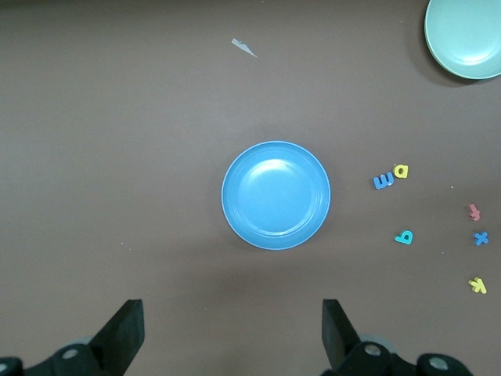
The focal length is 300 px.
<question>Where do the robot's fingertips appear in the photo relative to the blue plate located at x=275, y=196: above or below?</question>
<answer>below</answer>
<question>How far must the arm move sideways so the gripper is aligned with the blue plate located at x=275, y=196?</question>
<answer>2.1 in right</answer>
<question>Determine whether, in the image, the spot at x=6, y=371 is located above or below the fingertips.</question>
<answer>below</answer>
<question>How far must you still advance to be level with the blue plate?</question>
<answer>15.9 in</answer>
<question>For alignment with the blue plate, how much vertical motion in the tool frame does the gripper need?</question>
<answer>0.7 in up</answer>
